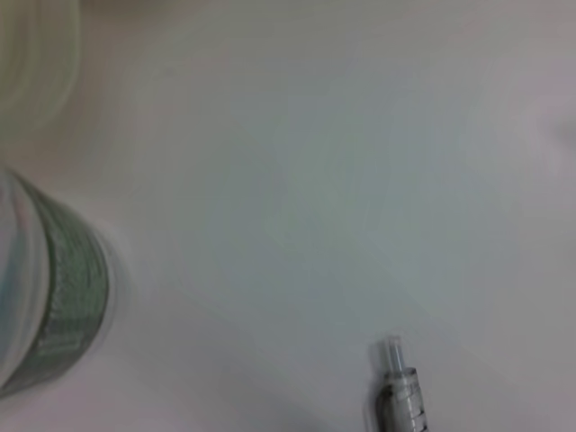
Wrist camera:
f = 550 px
Along the camera's viewing axis, the point at (150, 289) is 191 millimetres out.
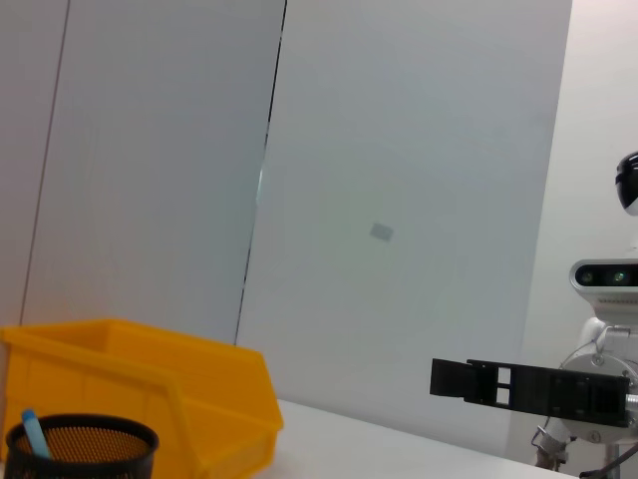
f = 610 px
Along the camera's viewing axis, the point at (470, 451) is 762 millimetres out.
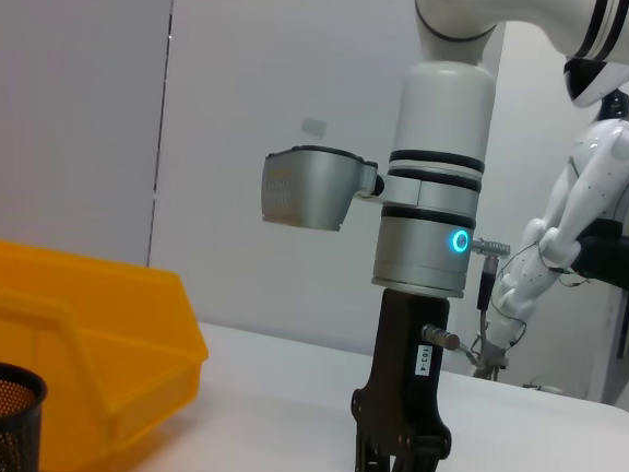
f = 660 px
Along the camera's viewing axis, the point at (18, 326) is 418 millimetres out.
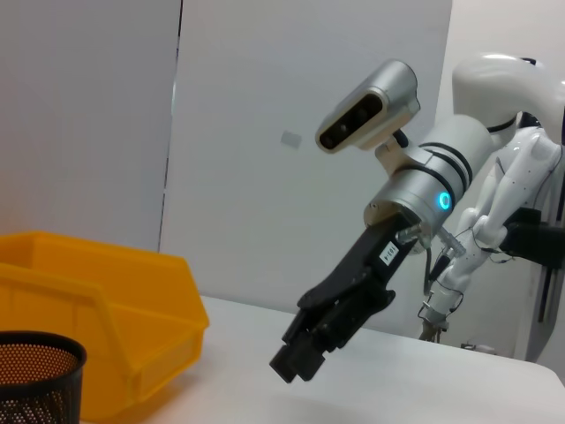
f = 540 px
Along the camera's viewing axis, the point at (221, 234) is 851 millimetres out.
